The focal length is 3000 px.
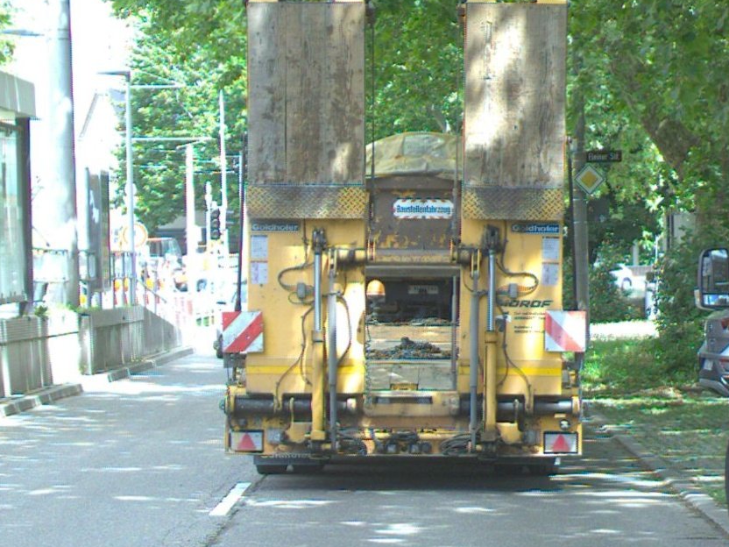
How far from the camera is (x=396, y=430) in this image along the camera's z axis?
2077 cm

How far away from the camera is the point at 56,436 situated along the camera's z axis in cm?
2836

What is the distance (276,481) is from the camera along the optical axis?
73.9 ft

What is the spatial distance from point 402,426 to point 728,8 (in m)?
4.43

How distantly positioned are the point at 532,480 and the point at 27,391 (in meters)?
12.9

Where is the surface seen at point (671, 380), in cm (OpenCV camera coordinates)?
(394, 136, 3850)

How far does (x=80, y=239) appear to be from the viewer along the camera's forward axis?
138 feet

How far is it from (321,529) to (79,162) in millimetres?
24289

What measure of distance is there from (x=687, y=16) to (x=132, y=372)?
20.0 meters

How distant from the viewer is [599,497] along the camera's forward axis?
20.9 meters

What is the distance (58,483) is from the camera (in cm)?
2202

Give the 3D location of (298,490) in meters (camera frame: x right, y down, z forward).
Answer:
(-0.47, 1.54, 21.42)

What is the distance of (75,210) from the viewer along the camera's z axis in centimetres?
4215

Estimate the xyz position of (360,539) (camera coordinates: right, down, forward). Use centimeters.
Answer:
(-2, 156, 1770)

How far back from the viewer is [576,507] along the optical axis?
1997cm

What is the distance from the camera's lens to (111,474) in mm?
23135

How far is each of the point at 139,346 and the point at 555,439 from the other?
2608cm

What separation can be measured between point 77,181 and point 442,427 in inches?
856
